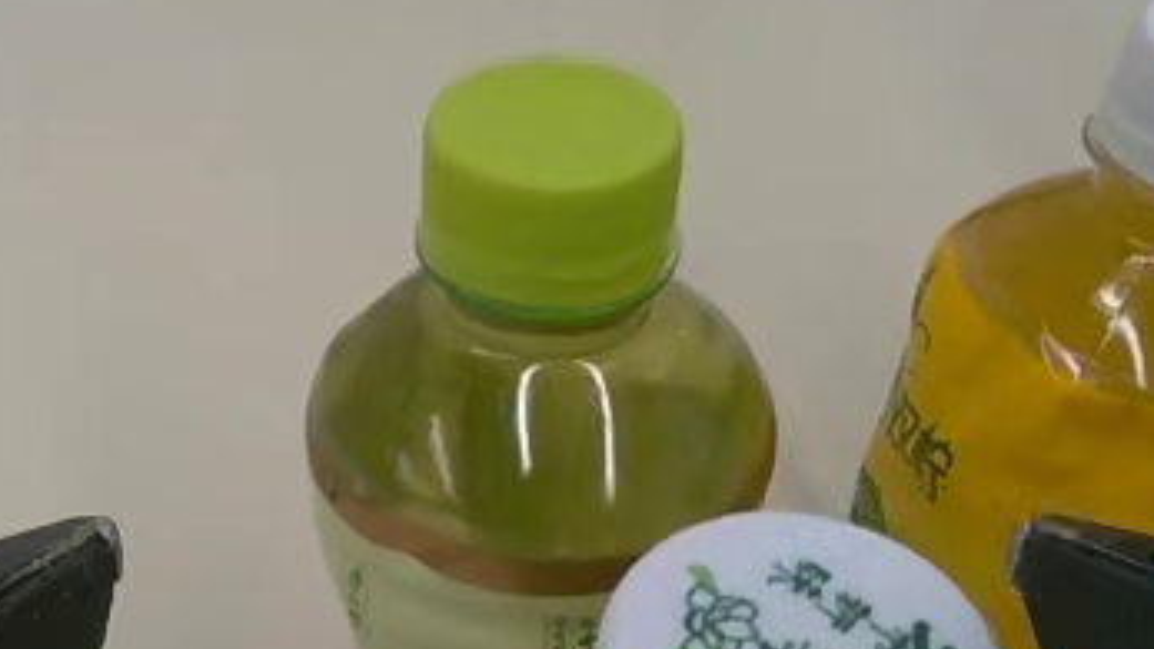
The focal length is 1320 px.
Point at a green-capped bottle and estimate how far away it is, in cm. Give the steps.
Pixel: (540, 407)
Opposite edges: (316, 488), (771, 430)
Size in pixels = √((771 − 316)² + (488 − 430)²) = 459 px
Physical size ≈ 5.8 cm
Depth = focal length × physical size ÷ size in pixels = 1320 × 5.8 ÷ 459 = 16.7 cm
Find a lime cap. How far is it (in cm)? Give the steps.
Pixel: (557, 151)
Opposite edges: (425, 180), (678, 191)
Size in pixels = √((678 − 425)² + (191 − 180)²) = 253 px
Physical size ≈ 2.7 cm
Depth = focal length × physical size ÷ size in pixels = 1320 × 2.7 ÷ 253 = 14.1 cm
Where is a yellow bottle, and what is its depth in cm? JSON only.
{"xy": [1139, 357], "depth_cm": 16.4}
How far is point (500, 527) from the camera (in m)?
0.156
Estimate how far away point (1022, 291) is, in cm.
17.4
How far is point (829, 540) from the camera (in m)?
0.098
